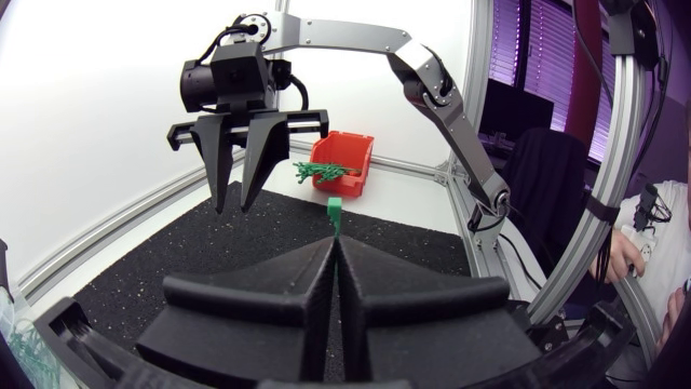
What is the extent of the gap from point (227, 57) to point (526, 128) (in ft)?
6.82

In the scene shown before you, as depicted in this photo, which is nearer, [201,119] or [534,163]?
[201,119]

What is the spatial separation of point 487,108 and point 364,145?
4.492 feet

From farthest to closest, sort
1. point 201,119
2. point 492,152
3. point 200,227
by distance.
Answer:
point 492,152 > point 200,227 > point 201,119

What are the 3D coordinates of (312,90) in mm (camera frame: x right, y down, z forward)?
(-85, -321, 876)

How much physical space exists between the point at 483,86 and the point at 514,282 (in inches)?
24.74

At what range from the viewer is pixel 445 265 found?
405 mm

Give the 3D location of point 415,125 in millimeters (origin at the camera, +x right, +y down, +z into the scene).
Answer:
(282, -177, 823)

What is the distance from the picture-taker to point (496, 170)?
3.865 ft

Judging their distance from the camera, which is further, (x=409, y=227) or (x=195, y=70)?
(x=409, y=227)

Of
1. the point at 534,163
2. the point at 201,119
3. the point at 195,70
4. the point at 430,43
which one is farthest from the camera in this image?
the point at 534,163

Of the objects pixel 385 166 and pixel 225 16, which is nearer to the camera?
pixel 225 16

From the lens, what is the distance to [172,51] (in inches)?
17.09

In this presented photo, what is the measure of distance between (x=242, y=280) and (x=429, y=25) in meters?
0.90

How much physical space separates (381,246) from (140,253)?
1.486 feet

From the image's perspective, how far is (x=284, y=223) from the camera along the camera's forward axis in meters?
0.48

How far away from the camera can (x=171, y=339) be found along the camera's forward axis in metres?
0.03

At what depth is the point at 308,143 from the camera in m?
0.94

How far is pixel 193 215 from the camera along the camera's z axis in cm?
45.7

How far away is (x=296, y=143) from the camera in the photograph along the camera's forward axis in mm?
941

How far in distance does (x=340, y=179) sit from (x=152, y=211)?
0.47 metres

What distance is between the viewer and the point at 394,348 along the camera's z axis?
31 mm

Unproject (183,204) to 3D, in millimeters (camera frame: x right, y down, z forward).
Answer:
(-368, 69, 507)
